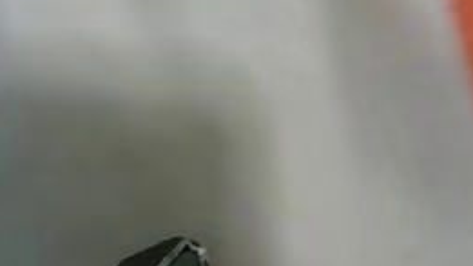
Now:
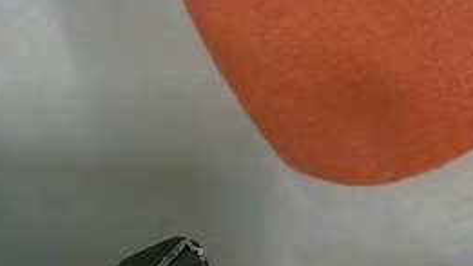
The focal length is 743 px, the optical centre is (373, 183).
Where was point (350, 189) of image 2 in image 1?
out of view
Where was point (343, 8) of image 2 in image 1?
out of view
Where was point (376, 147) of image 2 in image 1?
out of view
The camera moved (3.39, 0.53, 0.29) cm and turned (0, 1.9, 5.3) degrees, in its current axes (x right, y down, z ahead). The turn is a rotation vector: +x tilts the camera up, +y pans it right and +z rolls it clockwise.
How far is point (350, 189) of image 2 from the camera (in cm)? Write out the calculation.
In image 1: out of view, so can't triangulate
Depth by eye ≈ 11.2 cm
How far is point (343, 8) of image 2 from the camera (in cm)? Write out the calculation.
In image 1: out of view, so can't triangulate
Depth by eye ≈ 10.8 cm
